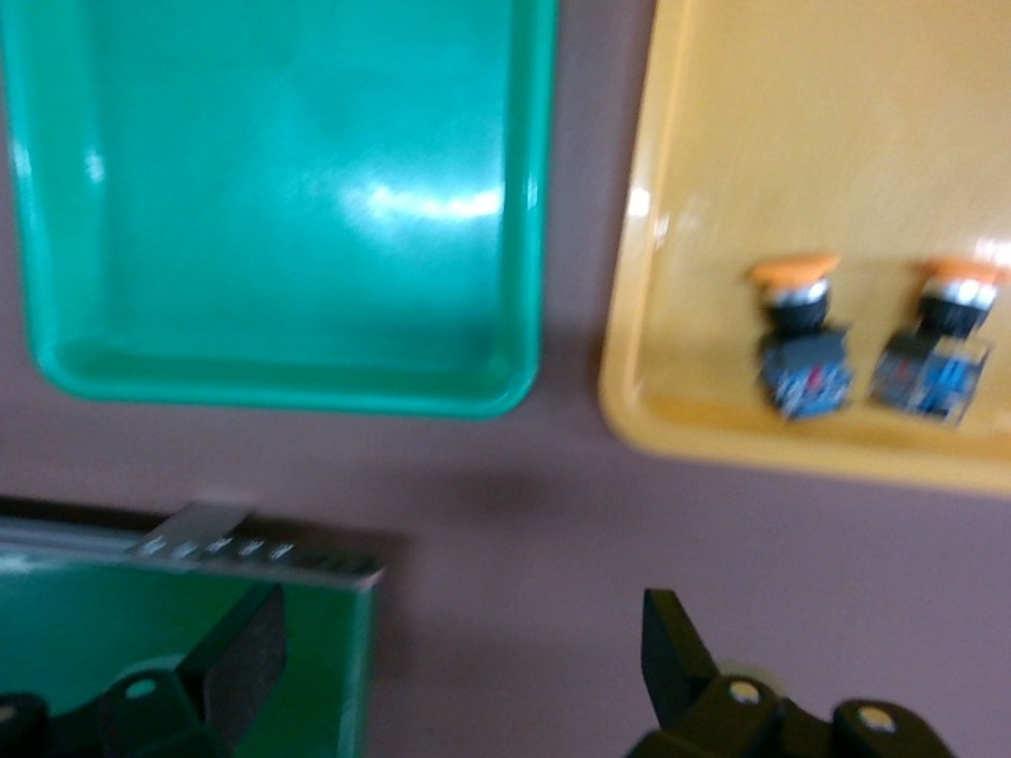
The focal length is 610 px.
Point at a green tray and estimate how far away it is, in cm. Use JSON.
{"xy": [281, 196], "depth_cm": 31.0}
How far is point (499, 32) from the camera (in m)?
0.29
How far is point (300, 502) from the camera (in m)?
0.34
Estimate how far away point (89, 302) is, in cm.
31.6
